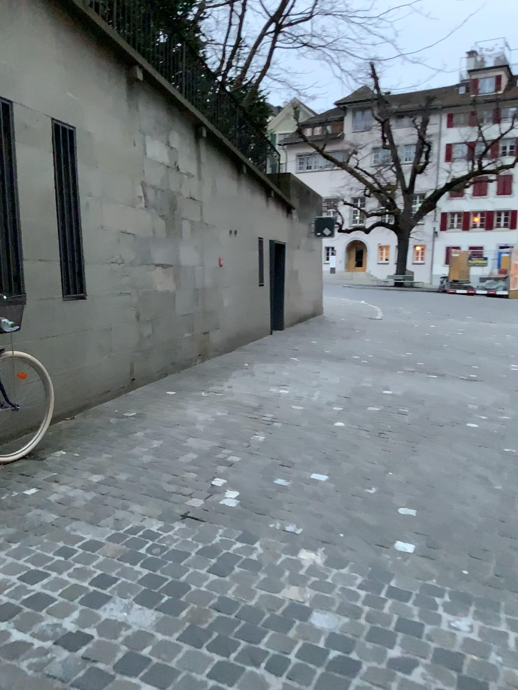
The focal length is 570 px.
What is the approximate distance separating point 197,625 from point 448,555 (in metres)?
1.29

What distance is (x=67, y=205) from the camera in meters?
4.75

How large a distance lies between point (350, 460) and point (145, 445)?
144cm

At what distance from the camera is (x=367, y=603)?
227 centimetres

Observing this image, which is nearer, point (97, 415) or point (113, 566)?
point (113, 566)

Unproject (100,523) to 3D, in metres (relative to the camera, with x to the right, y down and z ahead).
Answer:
(-0.78, 0.92, 2.82)

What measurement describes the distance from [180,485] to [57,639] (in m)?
1.42

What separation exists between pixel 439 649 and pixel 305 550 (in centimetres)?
80

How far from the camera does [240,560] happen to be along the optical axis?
2545 mm

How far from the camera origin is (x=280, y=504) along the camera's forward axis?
317 cm

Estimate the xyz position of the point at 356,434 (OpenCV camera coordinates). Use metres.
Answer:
(0.79, 0.78, 4.58)

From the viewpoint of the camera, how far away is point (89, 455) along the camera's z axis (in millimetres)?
3760

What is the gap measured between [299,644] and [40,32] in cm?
463

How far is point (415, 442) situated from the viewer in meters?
4.44

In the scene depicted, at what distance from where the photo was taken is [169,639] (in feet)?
6.51

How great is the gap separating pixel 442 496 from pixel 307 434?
4.35 ft

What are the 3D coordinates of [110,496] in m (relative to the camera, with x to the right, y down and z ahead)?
(-0.81, 0.87, 3.14)

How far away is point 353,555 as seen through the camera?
2.66 meters

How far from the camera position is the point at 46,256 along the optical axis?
14.5ft
